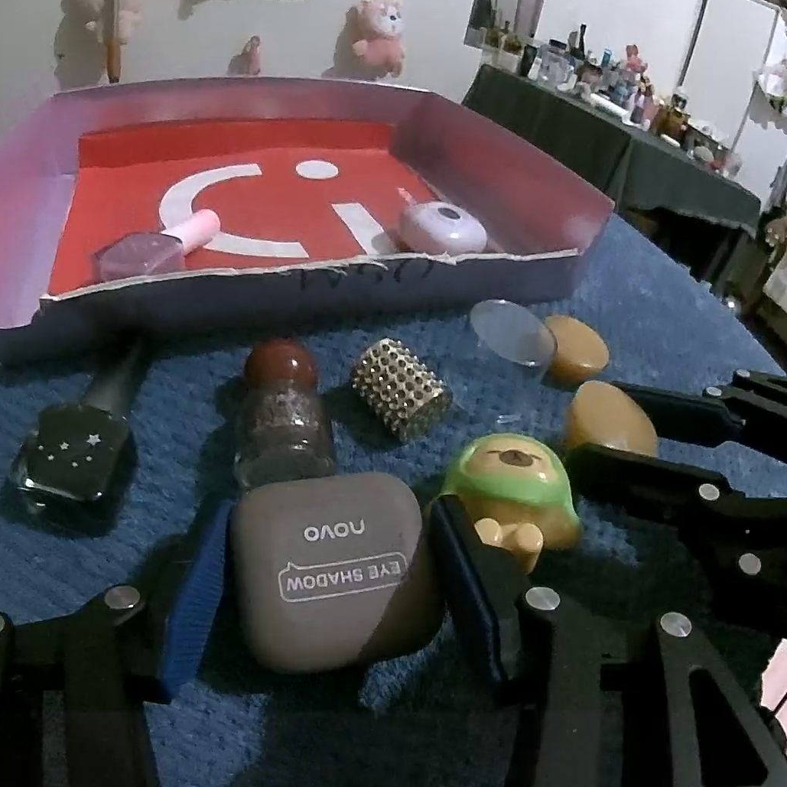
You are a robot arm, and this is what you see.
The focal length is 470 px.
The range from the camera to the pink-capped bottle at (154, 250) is 190 mm.
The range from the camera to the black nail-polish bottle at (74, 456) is 121 mm.
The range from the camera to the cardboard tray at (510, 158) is 284 mm.
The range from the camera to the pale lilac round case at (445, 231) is 242 mm.
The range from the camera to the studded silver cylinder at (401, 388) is 157 mm.
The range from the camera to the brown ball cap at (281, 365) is 154 mm.
